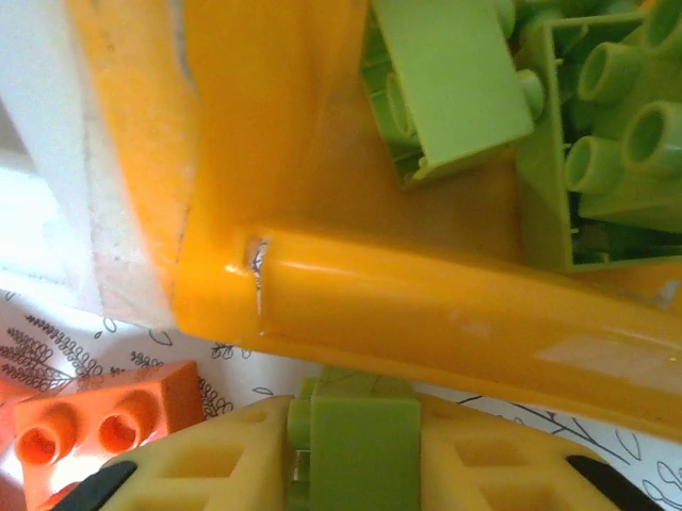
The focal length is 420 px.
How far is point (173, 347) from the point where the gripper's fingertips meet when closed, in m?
0.047

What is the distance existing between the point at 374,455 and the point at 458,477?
16 millimetres

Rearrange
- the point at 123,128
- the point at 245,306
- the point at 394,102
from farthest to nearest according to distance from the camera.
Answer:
the point at 394,102, the point at 245,306, the point at 123,128

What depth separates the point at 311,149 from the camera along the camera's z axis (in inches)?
3.83

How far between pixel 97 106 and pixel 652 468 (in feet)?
0.443

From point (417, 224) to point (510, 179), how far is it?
0.025 metres

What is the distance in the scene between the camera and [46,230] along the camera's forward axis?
63mm

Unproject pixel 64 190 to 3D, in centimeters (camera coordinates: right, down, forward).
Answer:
(-3.4, -0.8, 4.9)

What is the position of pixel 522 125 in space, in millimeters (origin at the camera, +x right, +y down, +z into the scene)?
(30, -22, 69)

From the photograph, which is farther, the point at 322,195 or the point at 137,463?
the point at 322,195

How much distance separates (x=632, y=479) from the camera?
10.2 centimetres

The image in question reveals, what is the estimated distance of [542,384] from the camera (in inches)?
2.65

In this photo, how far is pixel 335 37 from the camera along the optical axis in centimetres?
9.7

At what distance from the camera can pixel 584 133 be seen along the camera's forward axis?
0.076 meters

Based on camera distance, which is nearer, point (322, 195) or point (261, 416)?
point (261, 416)

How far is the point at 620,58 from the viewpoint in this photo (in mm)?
63

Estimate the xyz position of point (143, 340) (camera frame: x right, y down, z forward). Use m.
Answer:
(-0.051, 0.021, 0.104)

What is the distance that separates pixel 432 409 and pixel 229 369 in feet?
0.167

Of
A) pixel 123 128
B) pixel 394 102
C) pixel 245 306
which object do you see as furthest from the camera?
pixel 394 102

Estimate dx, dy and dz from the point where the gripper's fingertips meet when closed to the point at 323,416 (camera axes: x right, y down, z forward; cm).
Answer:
(-0.5, -0.9, -2.4)

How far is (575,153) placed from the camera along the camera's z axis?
7.1cm

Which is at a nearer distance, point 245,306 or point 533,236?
point 245,306

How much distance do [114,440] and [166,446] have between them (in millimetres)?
27

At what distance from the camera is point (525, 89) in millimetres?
71

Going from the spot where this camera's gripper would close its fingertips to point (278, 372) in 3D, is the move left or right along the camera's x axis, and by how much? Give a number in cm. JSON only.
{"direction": "left", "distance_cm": 1.7}
